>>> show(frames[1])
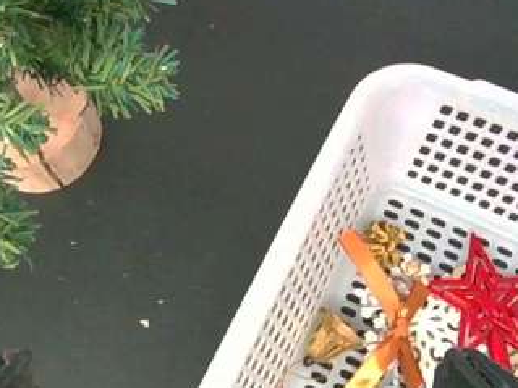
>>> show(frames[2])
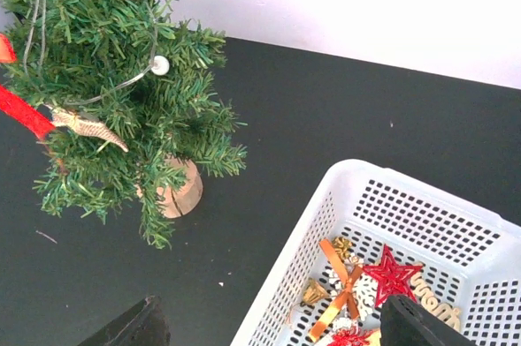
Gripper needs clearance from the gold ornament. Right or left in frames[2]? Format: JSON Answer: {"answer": "right"}
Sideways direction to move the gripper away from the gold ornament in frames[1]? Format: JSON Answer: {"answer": "left"}
